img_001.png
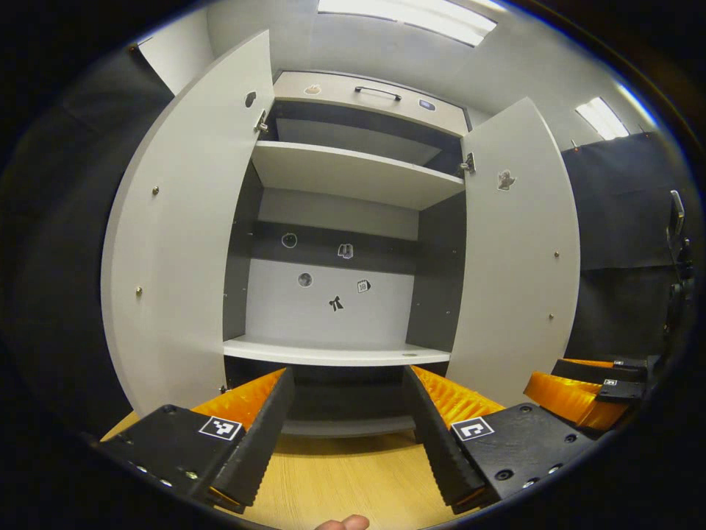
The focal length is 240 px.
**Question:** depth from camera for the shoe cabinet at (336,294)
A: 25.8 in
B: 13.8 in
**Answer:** A

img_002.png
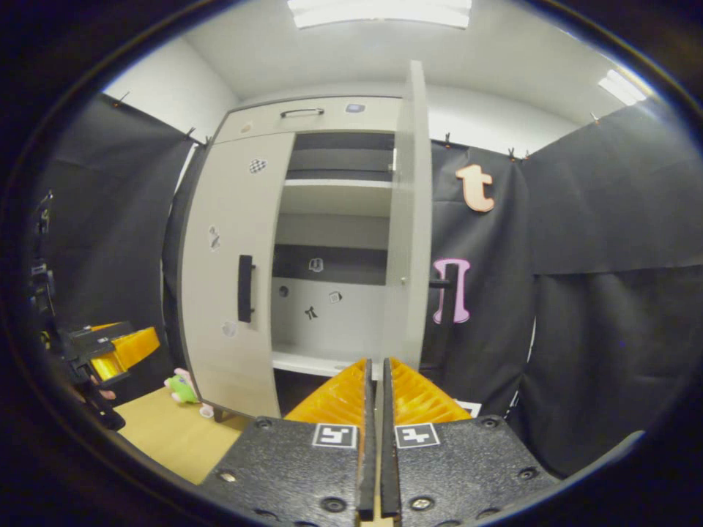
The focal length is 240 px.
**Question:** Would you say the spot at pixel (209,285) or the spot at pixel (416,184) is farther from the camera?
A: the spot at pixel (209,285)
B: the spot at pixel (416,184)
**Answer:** A

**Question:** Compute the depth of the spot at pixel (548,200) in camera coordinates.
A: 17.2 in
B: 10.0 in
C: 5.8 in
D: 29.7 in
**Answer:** D

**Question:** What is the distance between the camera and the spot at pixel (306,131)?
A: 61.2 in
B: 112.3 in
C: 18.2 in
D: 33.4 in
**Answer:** C

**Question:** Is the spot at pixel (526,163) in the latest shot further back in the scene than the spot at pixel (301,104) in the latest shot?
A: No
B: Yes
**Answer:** B

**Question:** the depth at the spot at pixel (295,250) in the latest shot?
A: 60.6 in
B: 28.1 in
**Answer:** B

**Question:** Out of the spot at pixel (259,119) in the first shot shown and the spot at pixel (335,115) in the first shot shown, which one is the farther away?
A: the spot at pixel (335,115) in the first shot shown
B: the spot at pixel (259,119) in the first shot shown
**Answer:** A

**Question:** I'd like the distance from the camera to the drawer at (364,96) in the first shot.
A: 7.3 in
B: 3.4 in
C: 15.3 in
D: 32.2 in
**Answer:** C

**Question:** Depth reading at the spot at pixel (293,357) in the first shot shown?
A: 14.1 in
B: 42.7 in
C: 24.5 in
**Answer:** A

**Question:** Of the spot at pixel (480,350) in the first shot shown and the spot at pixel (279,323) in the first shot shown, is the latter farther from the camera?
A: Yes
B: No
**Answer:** A

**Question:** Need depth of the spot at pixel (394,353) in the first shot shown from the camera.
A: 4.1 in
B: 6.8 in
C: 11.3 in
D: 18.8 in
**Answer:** D

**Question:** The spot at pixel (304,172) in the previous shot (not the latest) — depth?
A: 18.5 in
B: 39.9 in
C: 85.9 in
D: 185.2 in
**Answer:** A

